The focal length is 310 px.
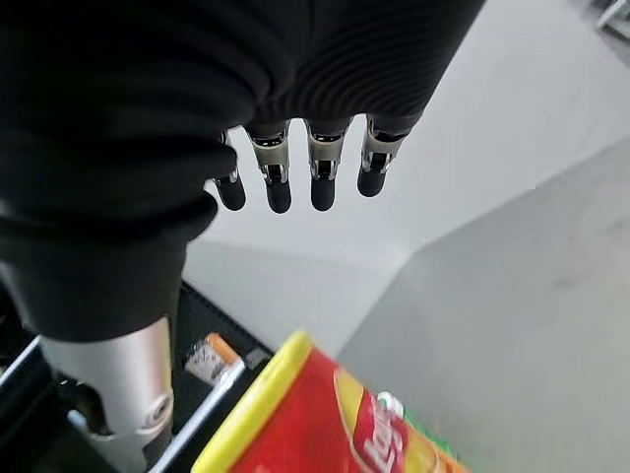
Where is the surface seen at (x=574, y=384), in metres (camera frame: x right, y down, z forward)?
(0.229, 0.111, 0.256)

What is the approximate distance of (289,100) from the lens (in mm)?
73

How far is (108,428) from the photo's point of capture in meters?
0.06

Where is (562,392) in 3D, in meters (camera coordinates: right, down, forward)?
(0.222, 0.119, 0.260)

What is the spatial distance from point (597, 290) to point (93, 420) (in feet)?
1.38

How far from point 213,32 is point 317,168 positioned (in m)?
0.11

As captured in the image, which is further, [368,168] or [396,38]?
[368,168]

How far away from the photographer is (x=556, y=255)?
409 millimetres

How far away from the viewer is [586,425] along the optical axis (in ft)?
0.74

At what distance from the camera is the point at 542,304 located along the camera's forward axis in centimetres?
36.3

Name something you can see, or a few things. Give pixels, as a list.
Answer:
- red can (324, 414)

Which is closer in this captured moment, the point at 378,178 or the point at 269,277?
the point at 378,178

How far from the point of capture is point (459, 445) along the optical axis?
31.9cm

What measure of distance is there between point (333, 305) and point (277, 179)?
81.8 cm

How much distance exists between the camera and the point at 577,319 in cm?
30.3

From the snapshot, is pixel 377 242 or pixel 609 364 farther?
pixel 377 242

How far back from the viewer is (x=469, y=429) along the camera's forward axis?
0.32 meters

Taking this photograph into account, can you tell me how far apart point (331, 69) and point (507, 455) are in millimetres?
337
